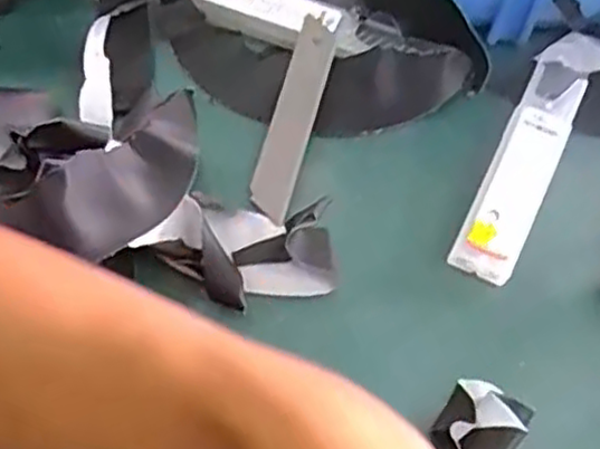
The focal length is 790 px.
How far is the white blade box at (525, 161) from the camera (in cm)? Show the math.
Edge pixels: (569, 67), (474, 276)
Real span ≈ 9.9 cm
Span in the image = √((569 - 474)² + (276 - 67)²) = 230 px
Distance = focal length · real span / span in the image = 790 · 9.9 / 230 = 34.0 cm
